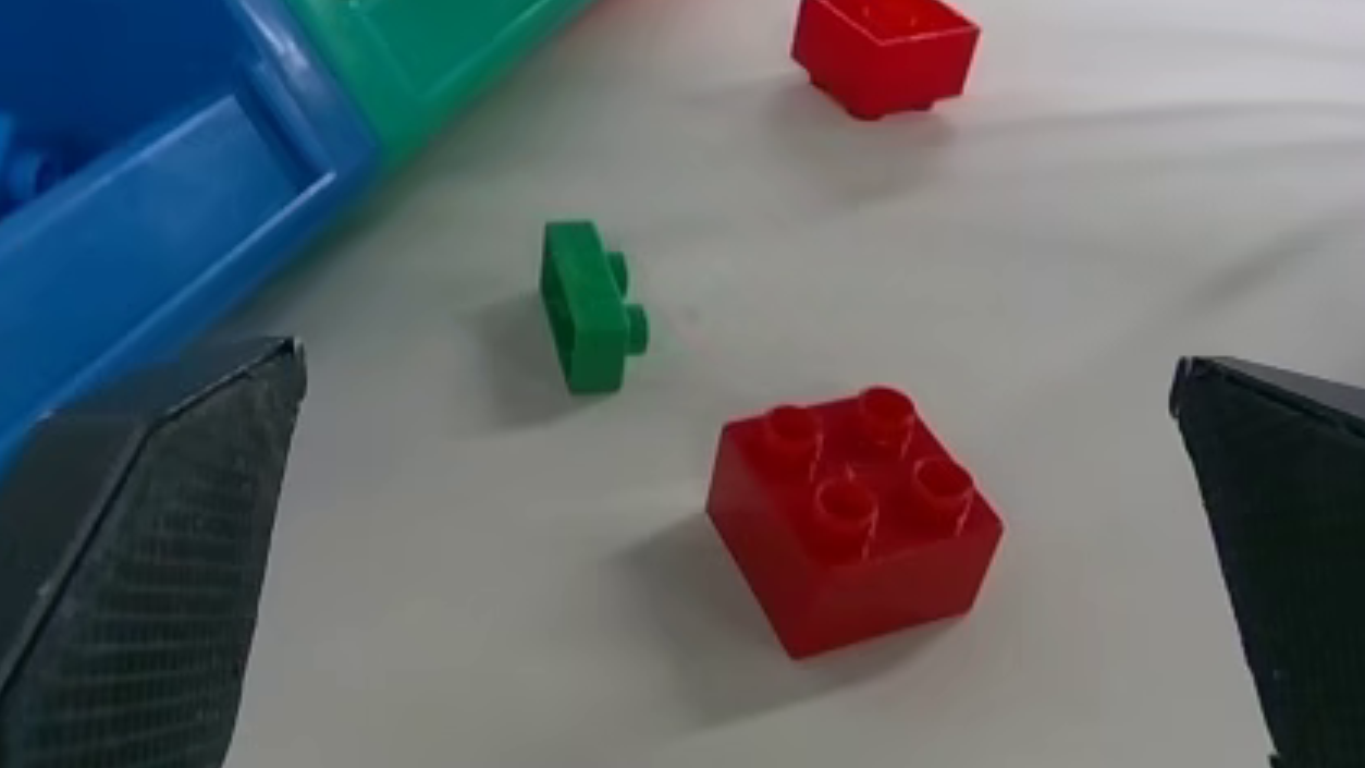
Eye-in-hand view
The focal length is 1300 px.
distance from camera to the red block at pixel (863, 534) - 6.8 inches
camera-to-small green block at pixel (595, 328) distance - 8.5 inches
the small green block at pixel (595, 328) grasp width - 0.6 inches
width of the red block at pixel (863, 534) - 1.4 inches
distance the small green block at pixel (595, 328) to the red block at pixel (863, 534) - 2.5 inches
